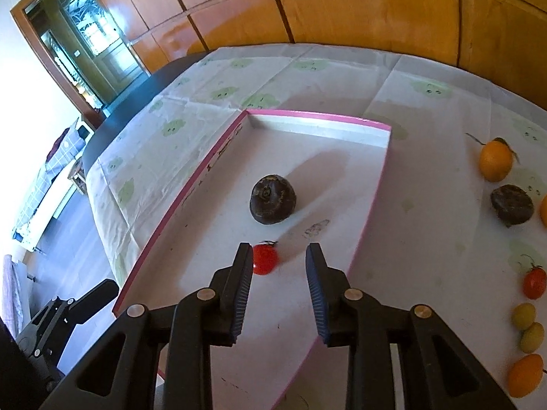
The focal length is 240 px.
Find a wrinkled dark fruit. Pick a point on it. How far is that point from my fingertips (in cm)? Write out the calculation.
Where the fingertips would meet: pixel (281, 252), depth ≈ 12.9 cm
Wrinkled dark fruit: pixel (274, 198), depth ≈ 20.2 cm
Forward = object depth − fingertip depth = 20.2 − 12.9 = 7.3 cm
Right of the fingertips ≈ -0.5 cm
Down from the fingertips ≈ -2.7 cm
Distance = √(forward² + right² + down²) = √(7.3² + (-0.5)² + (-2.7)²) = 7.8 cm
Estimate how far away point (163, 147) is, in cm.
37.6
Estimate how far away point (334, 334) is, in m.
0.066
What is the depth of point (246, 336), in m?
0.164
